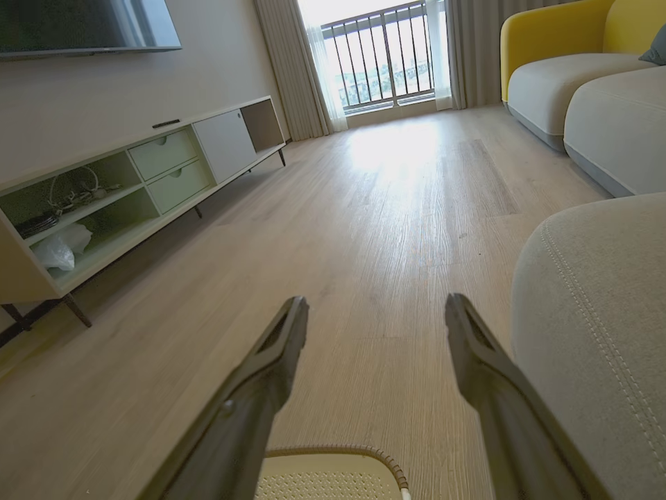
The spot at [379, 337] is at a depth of 31.6 inches.
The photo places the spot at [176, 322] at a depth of 44.4 inches.
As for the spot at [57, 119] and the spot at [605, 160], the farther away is the spot at [57, 119].
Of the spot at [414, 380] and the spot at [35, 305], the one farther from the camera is the spot at [35, 305].
